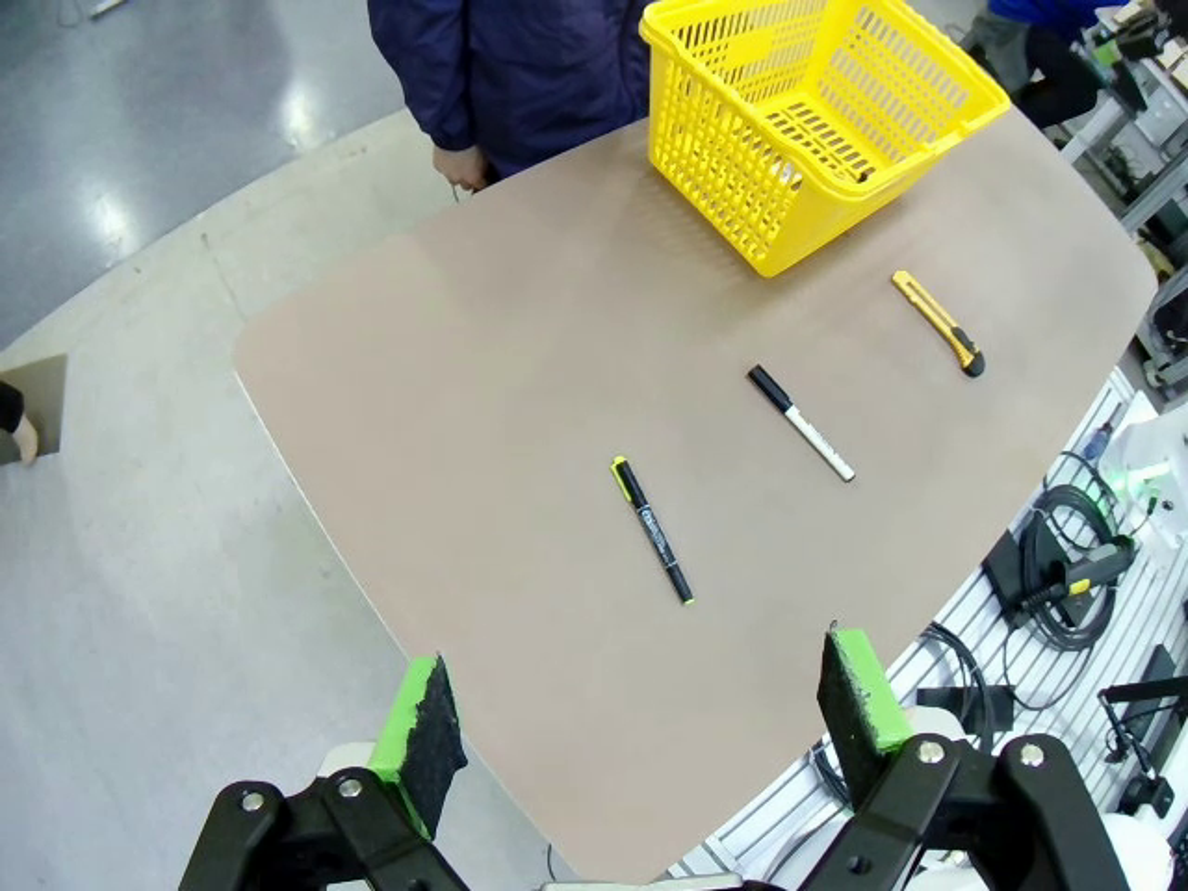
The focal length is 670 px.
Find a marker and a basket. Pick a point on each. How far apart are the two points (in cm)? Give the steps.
Marker: at (799, 422), depth ≈ 59.4 cm
Basket: at (817, 116), depth ≈ 74.1 cm
Offset in the image plane ≈ 40.7 cm
Depth offset = 74.1 − 59.4 = 14.7 cm
Distance = √(offset in the image plane² + depth offset²) = √(40.7² + 14.7²) = 43.3 cm
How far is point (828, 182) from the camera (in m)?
0.457
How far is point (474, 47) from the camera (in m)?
0.693
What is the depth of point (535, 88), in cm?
71.8
